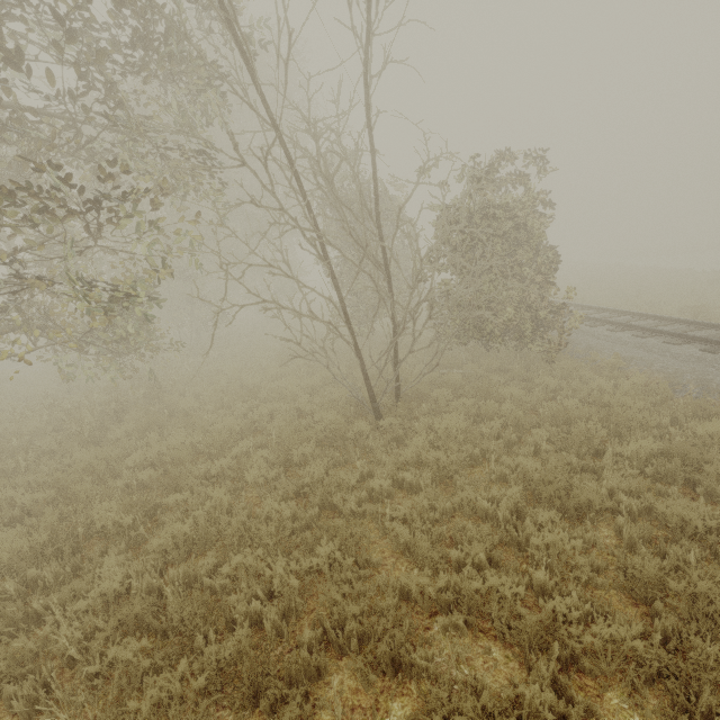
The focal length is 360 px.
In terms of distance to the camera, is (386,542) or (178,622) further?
(386,542)

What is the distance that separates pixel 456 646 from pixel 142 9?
1016 cm

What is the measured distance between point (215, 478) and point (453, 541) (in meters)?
4.28

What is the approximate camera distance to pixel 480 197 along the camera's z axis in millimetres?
10562

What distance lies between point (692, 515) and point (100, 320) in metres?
8.29

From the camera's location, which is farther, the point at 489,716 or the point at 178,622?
the point at 178,622

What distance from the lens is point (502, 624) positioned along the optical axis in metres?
3.51

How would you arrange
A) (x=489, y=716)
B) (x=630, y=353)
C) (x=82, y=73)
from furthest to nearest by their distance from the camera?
(x=630, y=353) > (x=82, y=73) > (x=489, y=716)

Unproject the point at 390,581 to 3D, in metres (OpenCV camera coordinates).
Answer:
(0.36, 2.54, 4.13)

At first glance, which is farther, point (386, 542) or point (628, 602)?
point (386, 542)

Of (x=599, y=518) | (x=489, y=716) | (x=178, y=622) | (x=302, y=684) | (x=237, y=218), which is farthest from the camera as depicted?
(x=237, y=218)

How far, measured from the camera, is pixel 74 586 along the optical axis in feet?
14.3

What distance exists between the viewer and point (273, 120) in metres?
5.59

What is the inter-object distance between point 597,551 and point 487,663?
210 centimetres

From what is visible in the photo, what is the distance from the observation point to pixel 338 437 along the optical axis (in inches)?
296

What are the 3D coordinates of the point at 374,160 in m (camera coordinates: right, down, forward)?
(0.26, -3.72, 6.71)

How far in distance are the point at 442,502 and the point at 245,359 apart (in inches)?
454

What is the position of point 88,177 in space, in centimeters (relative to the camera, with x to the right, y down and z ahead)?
(-497, -334, 658)

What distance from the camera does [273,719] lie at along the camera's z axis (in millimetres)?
3102

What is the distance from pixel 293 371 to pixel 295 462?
510 centimetres
